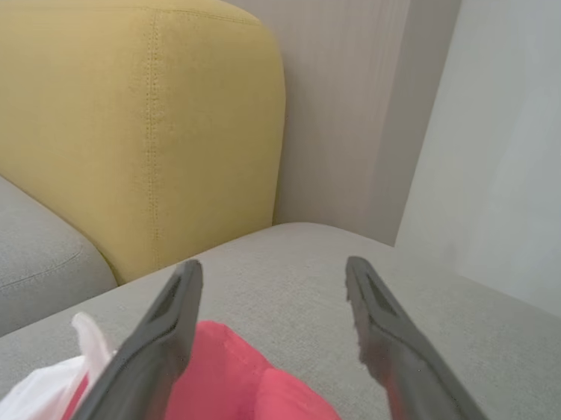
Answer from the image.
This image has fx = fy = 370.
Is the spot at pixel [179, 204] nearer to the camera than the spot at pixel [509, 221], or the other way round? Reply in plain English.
The spot at pixel [179, 204].
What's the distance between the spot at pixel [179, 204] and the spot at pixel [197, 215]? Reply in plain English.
Best guess: 4.2 centimeters.
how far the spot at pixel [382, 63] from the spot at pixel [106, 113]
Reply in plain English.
Roughly 41.0 centimeters in a straight line.
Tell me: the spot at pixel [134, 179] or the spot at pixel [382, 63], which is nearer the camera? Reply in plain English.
The spot at pixel [134, 179] is closer to the camera.
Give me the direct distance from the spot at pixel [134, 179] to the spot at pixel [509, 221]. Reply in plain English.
71.7 centimeters or so.
